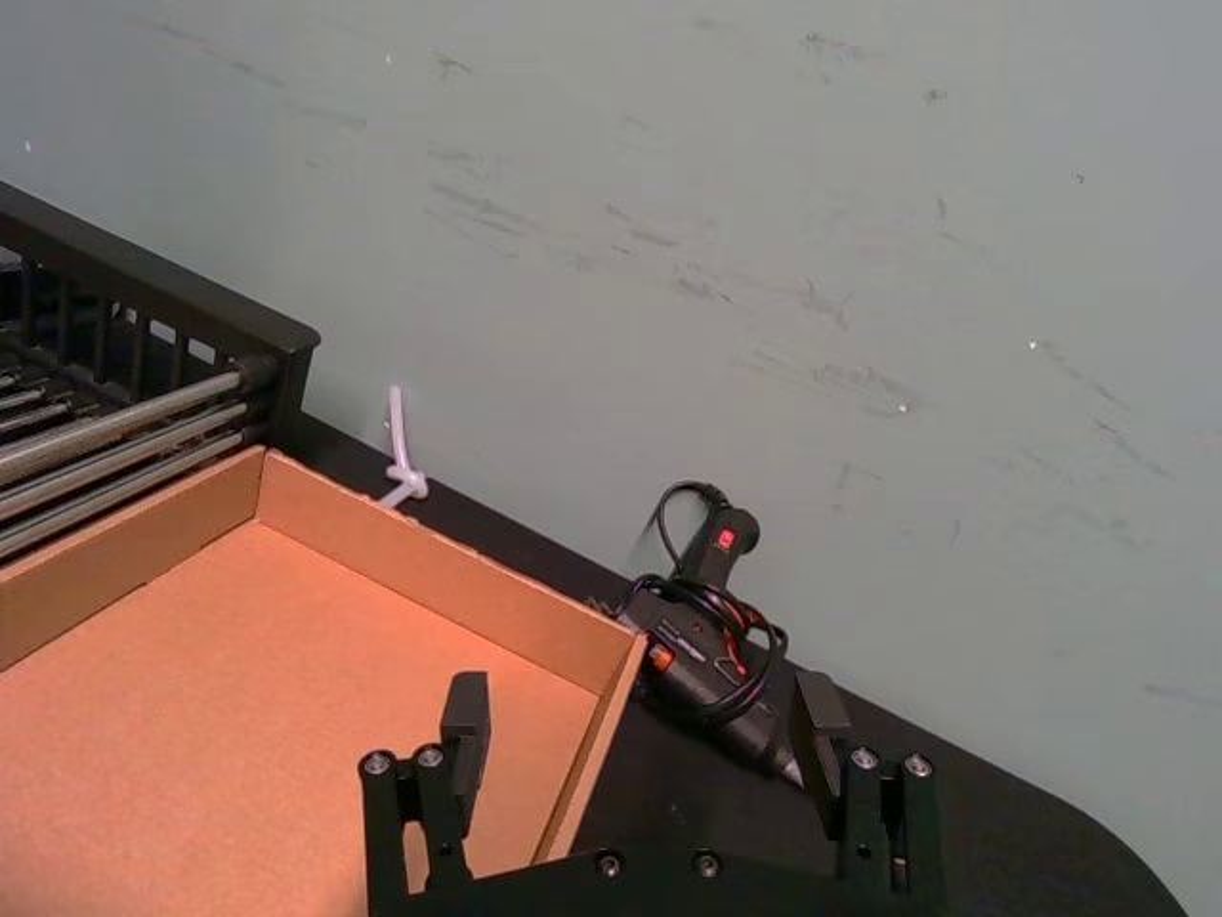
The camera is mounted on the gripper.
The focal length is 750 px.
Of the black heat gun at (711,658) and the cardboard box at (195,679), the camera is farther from the black heat gun.
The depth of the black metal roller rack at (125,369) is 0.401 metres.
